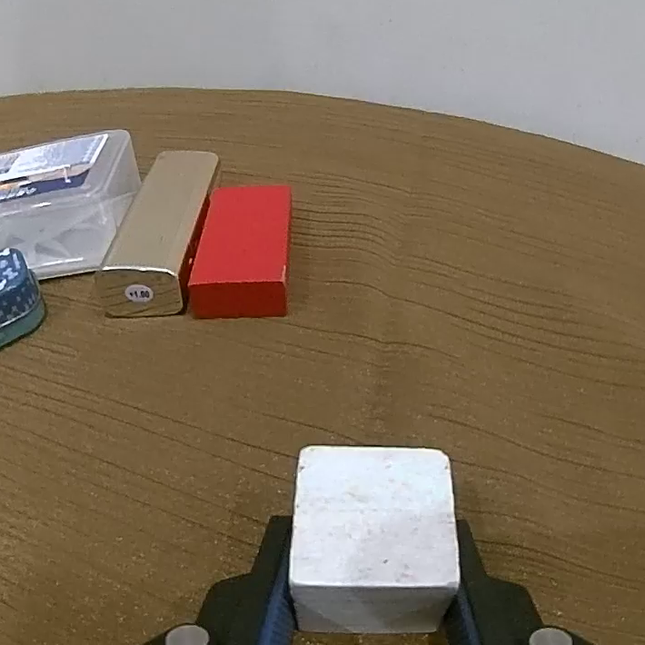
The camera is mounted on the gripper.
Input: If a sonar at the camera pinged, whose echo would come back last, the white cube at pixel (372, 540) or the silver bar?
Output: The silver bar
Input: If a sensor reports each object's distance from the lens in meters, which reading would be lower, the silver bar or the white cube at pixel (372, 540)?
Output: The white cube
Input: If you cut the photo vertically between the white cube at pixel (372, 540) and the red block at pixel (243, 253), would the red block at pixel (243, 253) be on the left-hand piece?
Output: Yes
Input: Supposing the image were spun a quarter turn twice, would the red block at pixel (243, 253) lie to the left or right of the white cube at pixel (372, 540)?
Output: Right
